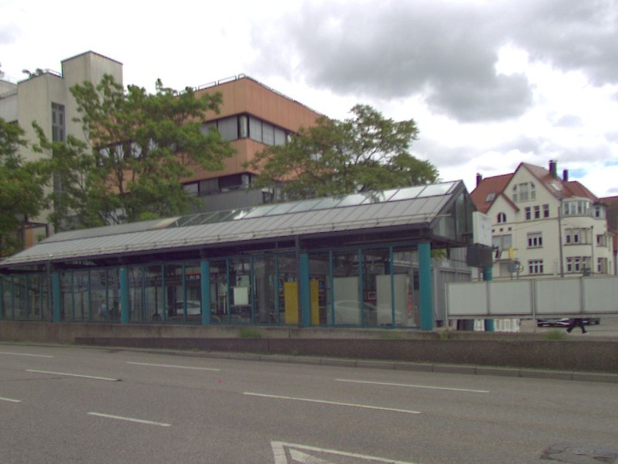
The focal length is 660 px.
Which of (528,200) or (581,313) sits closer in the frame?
(581,313)

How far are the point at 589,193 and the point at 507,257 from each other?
11.7 m

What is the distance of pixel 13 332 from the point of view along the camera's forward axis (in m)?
24.6

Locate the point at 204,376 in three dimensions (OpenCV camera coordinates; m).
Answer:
(-1.97, 2.63, 12.10)

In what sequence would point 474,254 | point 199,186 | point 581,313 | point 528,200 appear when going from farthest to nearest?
1. point 528,200
2. point 199,186
3. point 474,254
4. point 581,313

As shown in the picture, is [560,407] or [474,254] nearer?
[560,407]

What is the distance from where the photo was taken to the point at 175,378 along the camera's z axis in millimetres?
11578

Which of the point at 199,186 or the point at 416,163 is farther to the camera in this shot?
the point at 199,186

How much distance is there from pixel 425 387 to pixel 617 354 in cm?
459

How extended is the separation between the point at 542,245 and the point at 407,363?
68993 millimetres

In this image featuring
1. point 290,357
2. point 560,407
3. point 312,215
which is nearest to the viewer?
point 560,407

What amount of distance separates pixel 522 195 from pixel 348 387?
75.7 meters

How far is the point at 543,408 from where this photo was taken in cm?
939

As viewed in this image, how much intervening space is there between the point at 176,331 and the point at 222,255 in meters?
3.34

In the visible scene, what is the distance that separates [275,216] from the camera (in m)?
22.1

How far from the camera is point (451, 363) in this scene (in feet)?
49.9

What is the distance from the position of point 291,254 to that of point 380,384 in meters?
10.4

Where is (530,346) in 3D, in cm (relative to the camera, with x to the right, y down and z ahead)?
(462, 238, 1455)

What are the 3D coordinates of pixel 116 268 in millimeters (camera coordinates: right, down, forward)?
(-8155, 1469, 27200)

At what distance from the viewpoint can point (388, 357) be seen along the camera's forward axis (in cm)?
1619

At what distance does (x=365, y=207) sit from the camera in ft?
67.3

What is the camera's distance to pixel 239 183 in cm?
4360

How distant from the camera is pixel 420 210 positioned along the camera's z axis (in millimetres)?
18754
